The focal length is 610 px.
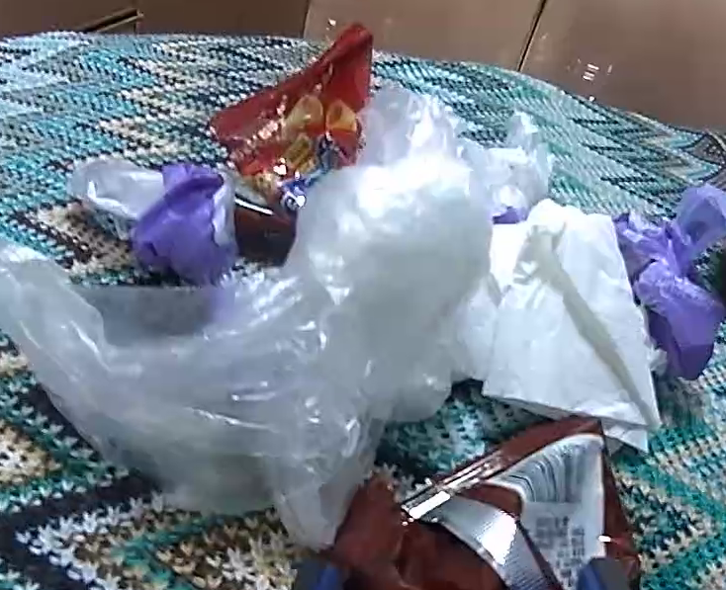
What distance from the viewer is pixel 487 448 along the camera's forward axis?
165mm

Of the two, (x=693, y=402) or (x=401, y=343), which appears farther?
(x=693, y=402)

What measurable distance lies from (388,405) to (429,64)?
0.351m

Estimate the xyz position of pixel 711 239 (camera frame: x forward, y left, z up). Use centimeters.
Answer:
(21.6, -13.8, 2.8)

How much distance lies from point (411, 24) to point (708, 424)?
1.129 m

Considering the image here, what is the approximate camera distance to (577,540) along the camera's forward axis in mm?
123

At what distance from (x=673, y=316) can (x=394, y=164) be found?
10.7 cm

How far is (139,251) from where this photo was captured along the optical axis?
0.570 feet

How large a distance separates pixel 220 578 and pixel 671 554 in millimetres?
123

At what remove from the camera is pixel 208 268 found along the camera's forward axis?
17.5 centimetres

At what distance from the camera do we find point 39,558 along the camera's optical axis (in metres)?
0.118

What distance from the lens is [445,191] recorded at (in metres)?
0.139

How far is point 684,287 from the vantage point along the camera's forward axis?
18.5 cm

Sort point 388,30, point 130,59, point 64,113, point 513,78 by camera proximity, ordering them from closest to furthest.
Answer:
point 64,113 < point 130,59 < point 513,78 < point 388,30

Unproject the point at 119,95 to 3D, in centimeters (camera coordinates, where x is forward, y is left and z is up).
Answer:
(31.4, 14.0, 11.7)

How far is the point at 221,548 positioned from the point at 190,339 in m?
0.050

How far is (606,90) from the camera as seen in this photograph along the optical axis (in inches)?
43.55

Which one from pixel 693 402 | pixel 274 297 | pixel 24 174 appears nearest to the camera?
pixel 274 297

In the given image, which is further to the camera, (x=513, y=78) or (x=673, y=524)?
(x=513, y=78)

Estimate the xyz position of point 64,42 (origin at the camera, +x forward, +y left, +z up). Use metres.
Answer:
(0.355, 0.206, 0.179)

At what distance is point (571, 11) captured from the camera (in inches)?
40.91

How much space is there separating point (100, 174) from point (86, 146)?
0.075m

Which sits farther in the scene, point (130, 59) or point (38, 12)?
point (38, 12)
